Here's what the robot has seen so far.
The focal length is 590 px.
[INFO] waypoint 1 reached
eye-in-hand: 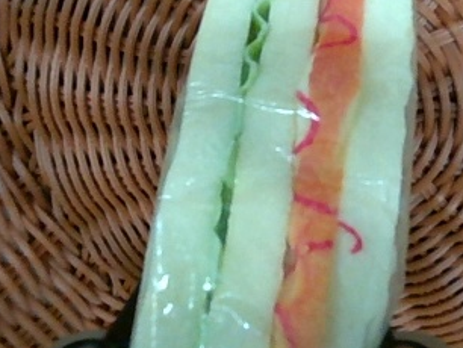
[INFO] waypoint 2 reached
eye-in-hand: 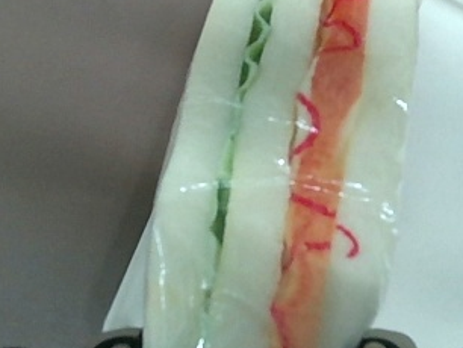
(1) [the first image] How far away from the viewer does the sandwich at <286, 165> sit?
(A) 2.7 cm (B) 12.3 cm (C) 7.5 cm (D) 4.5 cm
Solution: B
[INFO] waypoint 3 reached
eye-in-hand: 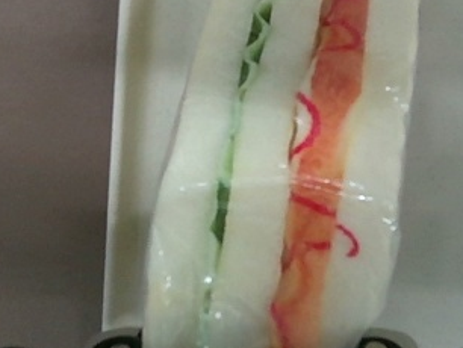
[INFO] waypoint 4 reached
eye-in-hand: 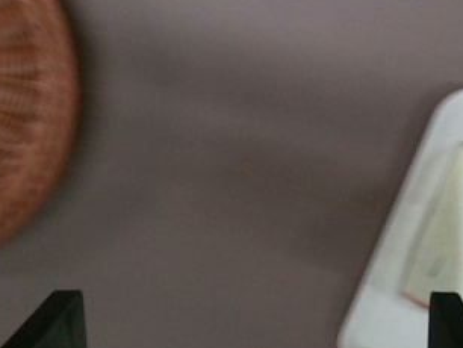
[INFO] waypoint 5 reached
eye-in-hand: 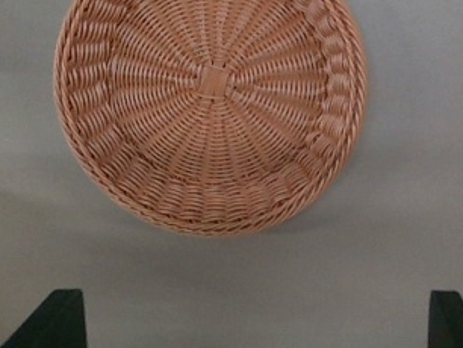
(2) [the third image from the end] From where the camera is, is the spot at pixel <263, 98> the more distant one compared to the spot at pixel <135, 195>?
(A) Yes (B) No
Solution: B
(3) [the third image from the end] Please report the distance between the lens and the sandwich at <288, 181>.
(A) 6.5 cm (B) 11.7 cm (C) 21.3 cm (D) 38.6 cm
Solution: B
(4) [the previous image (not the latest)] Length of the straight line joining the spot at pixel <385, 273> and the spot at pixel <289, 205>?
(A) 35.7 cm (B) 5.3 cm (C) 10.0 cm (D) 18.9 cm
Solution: C
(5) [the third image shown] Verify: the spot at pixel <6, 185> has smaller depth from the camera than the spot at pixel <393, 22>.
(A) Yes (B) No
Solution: B
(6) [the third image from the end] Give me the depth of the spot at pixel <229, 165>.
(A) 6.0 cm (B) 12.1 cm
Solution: B
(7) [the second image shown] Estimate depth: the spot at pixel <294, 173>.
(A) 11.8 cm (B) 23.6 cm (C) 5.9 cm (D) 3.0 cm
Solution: A
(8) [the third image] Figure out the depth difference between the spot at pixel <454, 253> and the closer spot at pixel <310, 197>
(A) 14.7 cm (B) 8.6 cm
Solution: B
